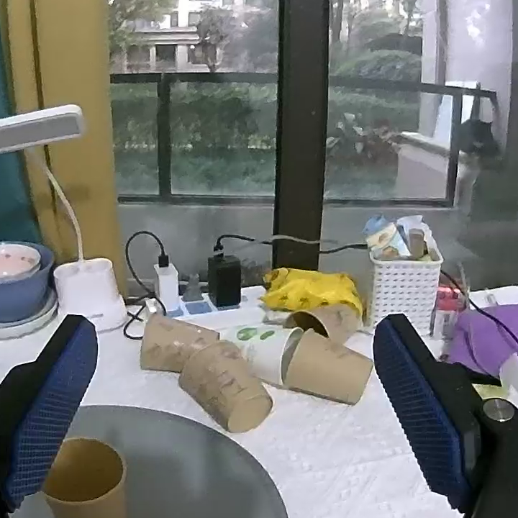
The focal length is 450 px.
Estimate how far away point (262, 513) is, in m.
0.308
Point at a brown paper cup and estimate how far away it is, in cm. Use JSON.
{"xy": [83, 486], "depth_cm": 29.2}
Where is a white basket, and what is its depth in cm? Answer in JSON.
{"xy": [403, 285], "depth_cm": 56.7}
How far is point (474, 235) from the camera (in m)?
0.791
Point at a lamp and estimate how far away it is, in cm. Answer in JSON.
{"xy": [87, 285], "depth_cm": 62.6}
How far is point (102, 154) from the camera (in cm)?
61.3
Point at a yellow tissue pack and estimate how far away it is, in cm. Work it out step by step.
Position in the image: (291, 288)
Edge pixels: (266, 287), (358, 294)
Size in pixels = sqrt((358 - 266)^2 + (294 - 287)^2) = 92 px
True size ≈ 13.3 cm
Distance = focal length * true size / size in pixels = 450 * 13.3 / 92 = 65.1 cm
